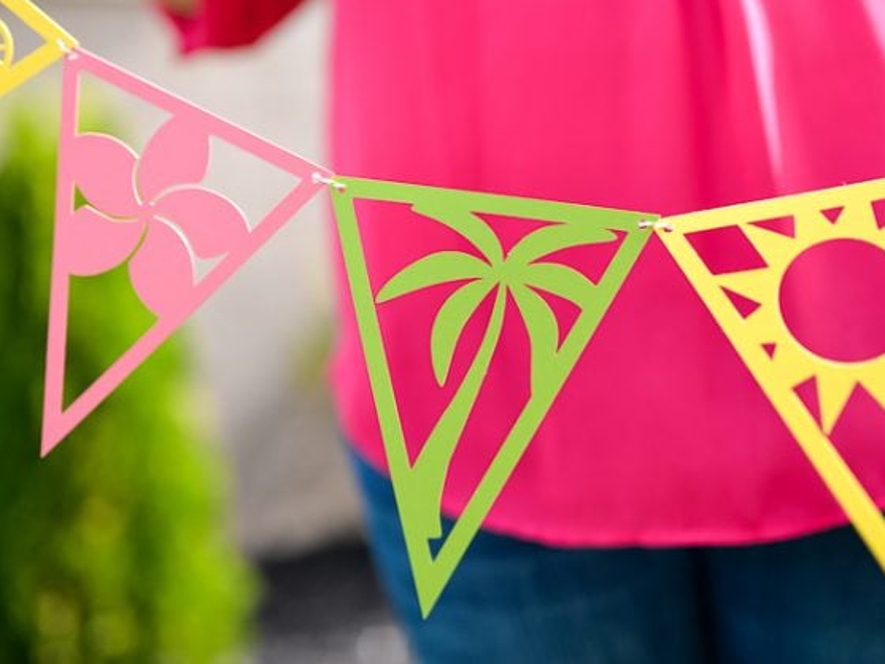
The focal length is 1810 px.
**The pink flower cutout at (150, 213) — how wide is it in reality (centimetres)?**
My estimate is 8.4 cm.

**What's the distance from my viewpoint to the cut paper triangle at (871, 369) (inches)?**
31.8 in from the camera.

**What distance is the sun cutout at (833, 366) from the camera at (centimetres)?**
Depth: 80.5 cm.

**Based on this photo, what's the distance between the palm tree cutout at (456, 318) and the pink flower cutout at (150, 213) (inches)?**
Roughly 6.1 in in a straight line.

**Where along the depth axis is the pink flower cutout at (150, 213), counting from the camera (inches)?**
The camera is 33.7 in from the pink flower cutout at (150, 213).

